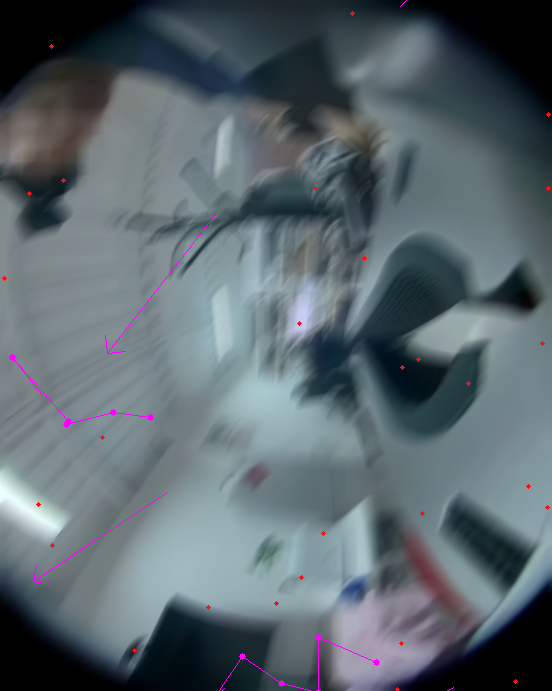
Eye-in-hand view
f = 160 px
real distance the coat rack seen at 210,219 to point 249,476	1.64 m
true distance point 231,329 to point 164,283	2.25 m
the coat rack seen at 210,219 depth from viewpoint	0.44 m
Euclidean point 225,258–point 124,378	2.96 m
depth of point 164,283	1.67 m
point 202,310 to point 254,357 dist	2.00 m
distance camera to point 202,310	2.83 m
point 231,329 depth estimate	3.87 m
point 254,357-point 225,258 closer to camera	Point 225,258
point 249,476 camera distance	1.11 m
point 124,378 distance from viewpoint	1.38 m
